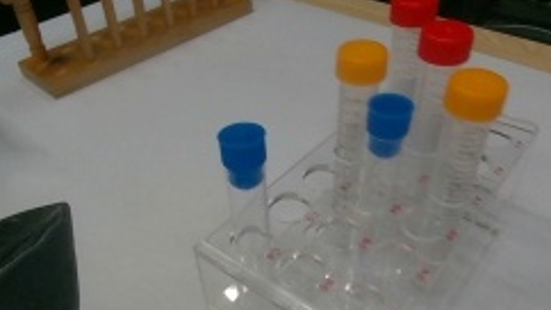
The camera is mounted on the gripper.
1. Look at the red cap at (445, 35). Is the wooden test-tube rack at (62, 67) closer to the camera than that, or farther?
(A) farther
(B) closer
(A)
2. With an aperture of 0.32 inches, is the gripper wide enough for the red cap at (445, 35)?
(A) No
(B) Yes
(A)
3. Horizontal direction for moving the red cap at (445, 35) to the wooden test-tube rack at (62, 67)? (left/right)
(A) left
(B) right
(A)
